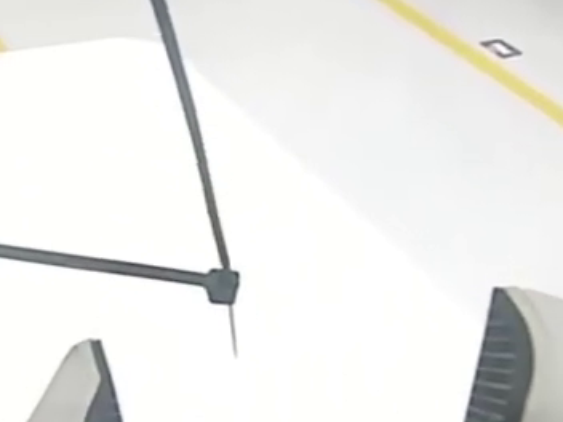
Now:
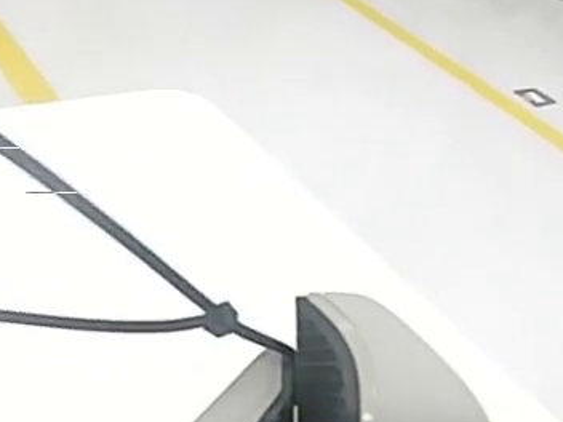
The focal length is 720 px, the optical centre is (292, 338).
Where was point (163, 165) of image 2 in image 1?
[127, 118]
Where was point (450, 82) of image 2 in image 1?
[415, 34]
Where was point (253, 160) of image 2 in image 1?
[221, 112]
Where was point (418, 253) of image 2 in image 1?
[387, 209]
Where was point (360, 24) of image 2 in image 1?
out of view
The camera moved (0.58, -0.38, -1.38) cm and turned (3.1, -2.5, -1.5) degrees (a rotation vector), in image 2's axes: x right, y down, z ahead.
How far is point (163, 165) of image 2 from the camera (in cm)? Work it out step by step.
Match in image 1: (127, 118)
Lens distortion: small
With the camera's turn undone = (127, 118) rotated by (-3.1, 2.5, 1.5) degrees = (167, 158)
Disparity in y = 158 - 165 = -7 px, too small to triangulate
Estimated depth ≈ 64.6 cm
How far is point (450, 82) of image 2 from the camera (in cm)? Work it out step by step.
Match in image 1: (415, 34)
Lens distortion: small
With the camera's turn undone = (415, 34) rotated by (-3.1, 2.5, 1.5) degrees = (452, 80)
Disparity in x = 452 - 450 = 2 px, too small to triangulate
Estimated depth ≈ 254.4 cm
